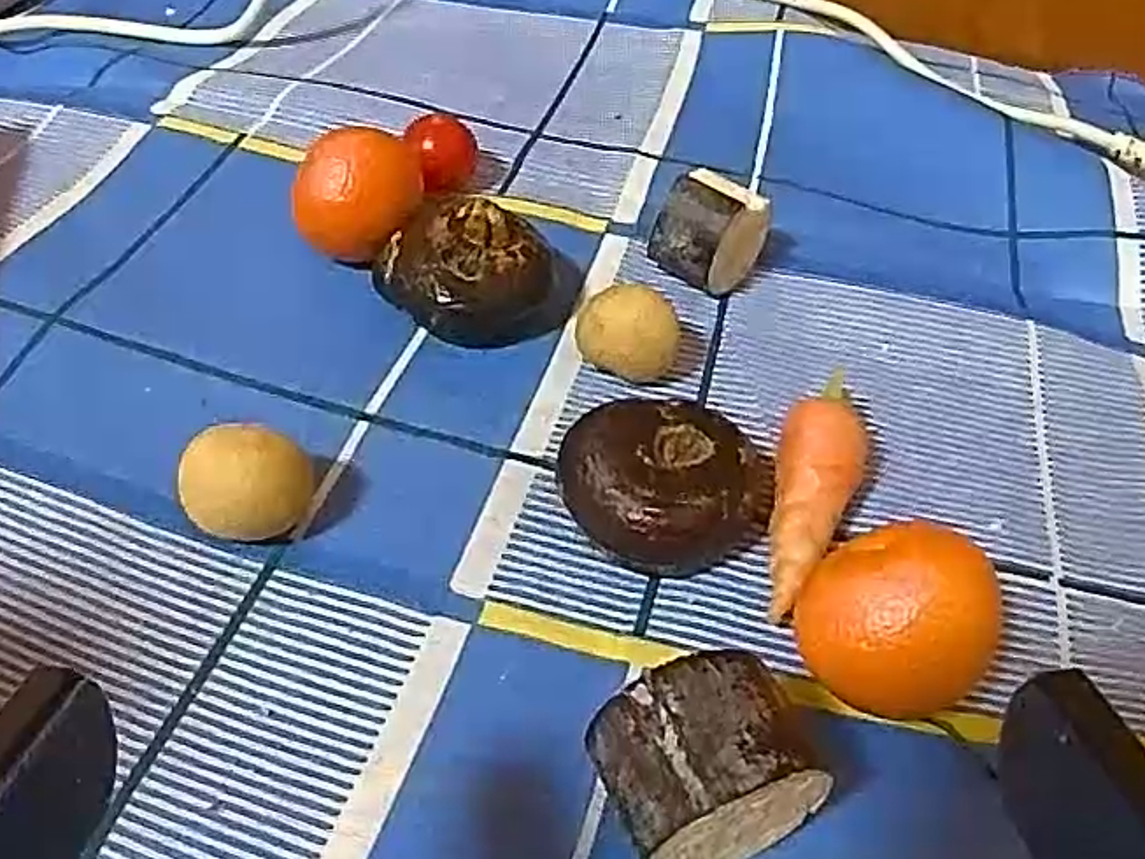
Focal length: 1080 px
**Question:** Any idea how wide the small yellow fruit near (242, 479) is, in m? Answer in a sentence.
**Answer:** The real-world width of the small yellow fruit near (242, 479) is close to 0.029 meters.

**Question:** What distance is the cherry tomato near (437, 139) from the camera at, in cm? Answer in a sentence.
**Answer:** The distance from the camera to the cherry tomato near (437, 139) is 33.0 centimeters.

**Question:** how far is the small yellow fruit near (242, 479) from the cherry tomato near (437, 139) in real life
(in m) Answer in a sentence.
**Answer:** Measured point to point, the cherry tomato near (437, 139) and the small yellow fruit near (242, 479) are 0.150 meters apart.

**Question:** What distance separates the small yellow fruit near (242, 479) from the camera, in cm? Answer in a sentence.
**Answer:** Seen from the camera, the small yellow fruit near (242, 479) lies at a depth of 21.6 centimeters.

